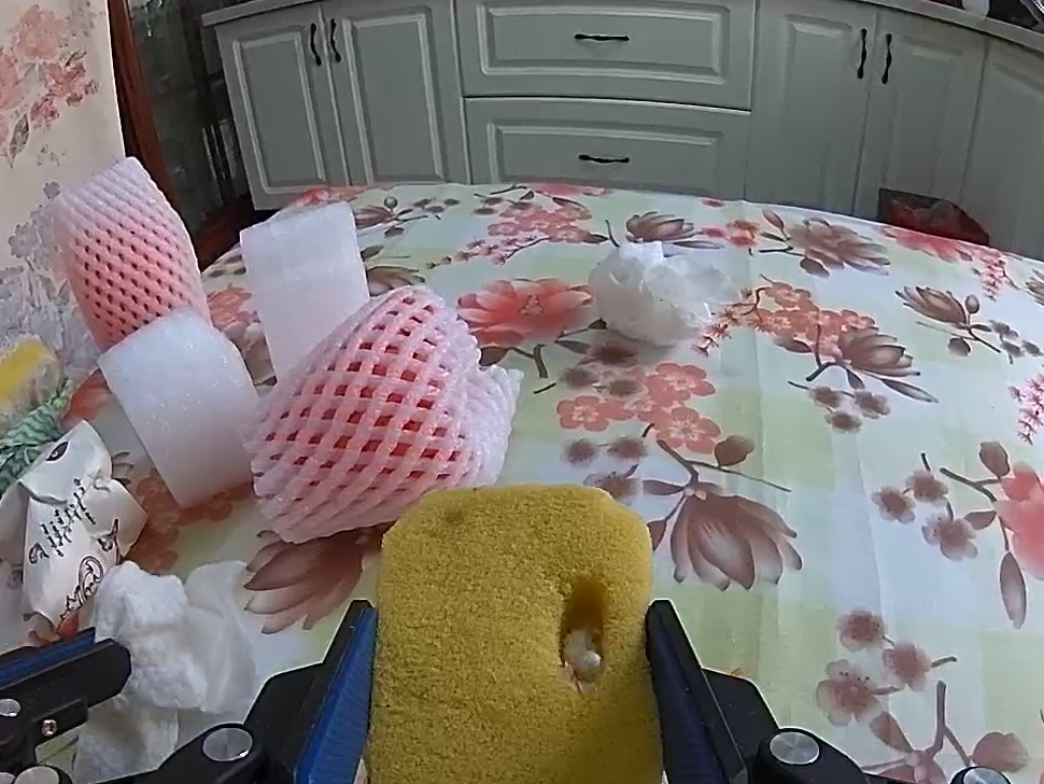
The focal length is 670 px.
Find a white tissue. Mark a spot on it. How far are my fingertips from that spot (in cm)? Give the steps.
Where the fingertips would meet: at (513, 641), depth ~ 12.9 cm
White tissue: at (651, 297), depth ~ 29.5 cm
Ahead = object depth - fingertip depth = 29.5 - 12.9 = 16.6 cm
Right of the fingertips ~ 6.5 cm
Down from the fingertips ~ -11.0 cm
Straight-line distance = sqrt(ahead**2 + right**2 + down**2) = sqrt(16.6**2 + 6.5**2 + (-11.0)**2) = 20.9 cm
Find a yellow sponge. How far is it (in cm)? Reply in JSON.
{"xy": [495, 725], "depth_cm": 10.5}
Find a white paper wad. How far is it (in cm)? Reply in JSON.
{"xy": [65, 520], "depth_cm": 20.6}
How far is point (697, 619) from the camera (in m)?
0.207
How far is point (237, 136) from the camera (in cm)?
178.4
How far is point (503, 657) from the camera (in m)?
0.111
